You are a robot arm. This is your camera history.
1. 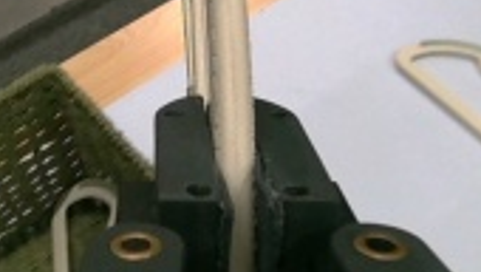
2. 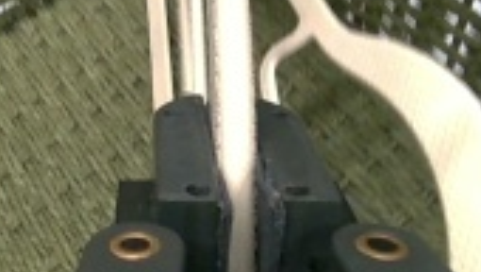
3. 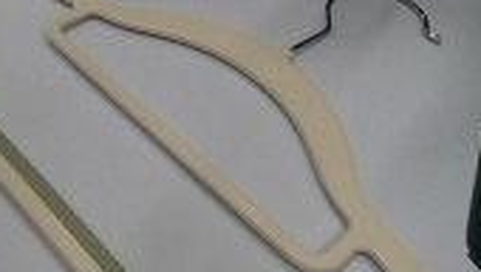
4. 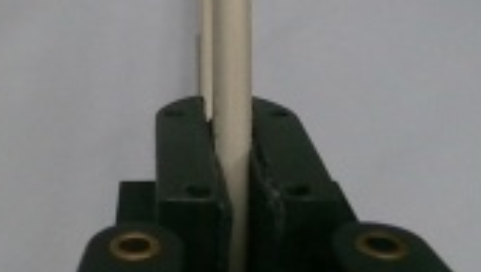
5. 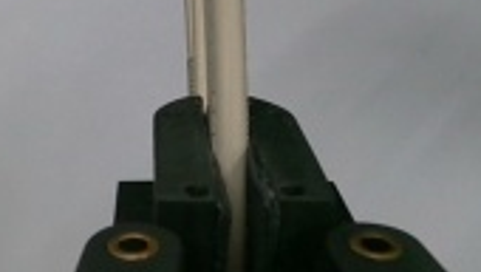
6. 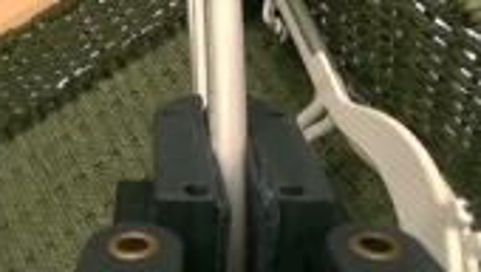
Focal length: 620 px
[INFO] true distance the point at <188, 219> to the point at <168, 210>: 0.003 m
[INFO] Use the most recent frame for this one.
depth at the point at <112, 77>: 0.379 m
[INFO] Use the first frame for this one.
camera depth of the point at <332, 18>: 0.558 m
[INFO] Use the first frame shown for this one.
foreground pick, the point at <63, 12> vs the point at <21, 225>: The point at <21, 225>
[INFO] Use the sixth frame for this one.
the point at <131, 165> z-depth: 0.345 m
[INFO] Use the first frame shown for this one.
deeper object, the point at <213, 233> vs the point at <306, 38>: The point at <306, 38>
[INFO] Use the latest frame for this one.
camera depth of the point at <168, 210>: 0.080 m
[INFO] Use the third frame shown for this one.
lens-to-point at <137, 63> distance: 0.251 m
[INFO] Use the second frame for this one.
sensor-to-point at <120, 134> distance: 0.273 m
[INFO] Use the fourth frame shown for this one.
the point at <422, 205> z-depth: 0.233 m
